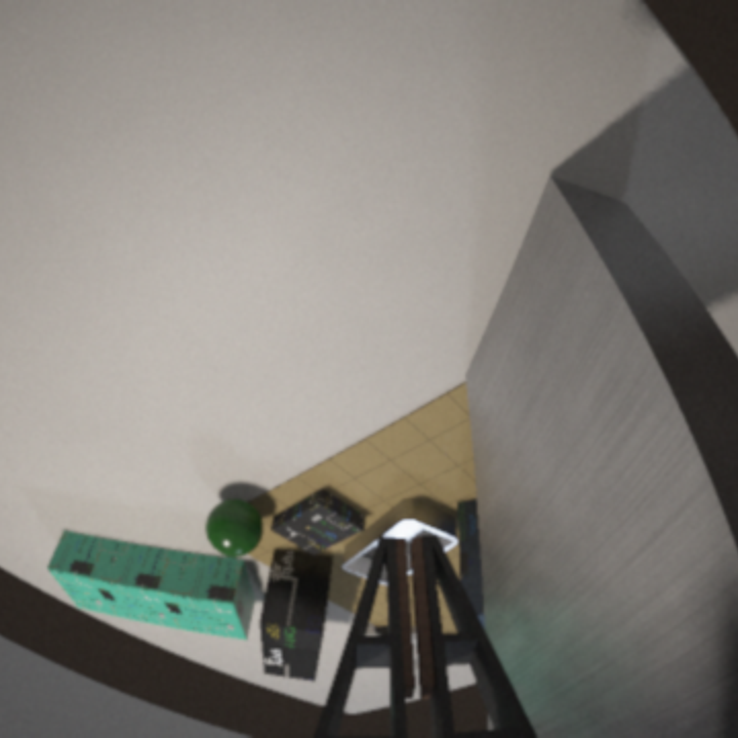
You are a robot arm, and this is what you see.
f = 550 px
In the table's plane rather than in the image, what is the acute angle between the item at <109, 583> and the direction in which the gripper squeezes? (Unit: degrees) about 2 deg
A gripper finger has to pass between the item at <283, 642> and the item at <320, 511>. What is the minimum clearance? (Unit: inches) about 0.8 inches
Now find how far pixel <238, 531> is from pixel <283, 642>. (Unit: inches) about 4.3 inches
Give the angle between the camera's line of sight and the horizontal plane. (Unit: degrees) about 50 deg
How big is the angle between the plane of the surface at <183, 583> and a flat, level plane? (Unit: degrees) about 90 deg
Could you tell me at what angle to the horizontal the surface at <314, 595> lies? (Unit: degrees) about 90 deg
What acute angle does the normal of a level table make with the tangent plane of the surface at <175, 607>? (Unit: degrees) about 90 deg
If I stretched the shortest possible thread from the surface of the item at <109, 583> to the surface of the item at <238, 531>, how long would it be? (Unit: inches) about 2.4 inches
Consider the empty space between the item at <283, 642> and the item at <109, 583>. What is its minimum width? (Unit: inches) about 0.7 inches
